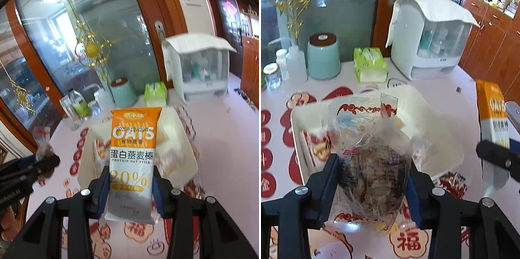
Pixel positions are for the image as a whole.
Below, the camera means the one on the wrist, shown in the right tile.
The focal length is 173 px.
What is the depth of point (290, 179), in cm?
33.2
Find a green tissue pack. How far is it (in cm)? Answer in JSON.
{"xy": [369, 63], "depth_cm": 52.5}
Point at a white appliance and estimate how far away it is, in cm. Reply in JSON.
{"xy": [430, 37], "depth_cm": 48.4}
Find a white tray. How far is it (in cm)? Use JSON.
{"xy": [435, 138], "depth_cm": 38.9}
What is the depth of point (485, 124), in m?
0.141
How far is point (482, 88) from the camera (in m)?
0.148
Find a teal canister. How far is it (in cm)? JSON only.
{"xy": [323, 56], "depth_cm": 48.9}
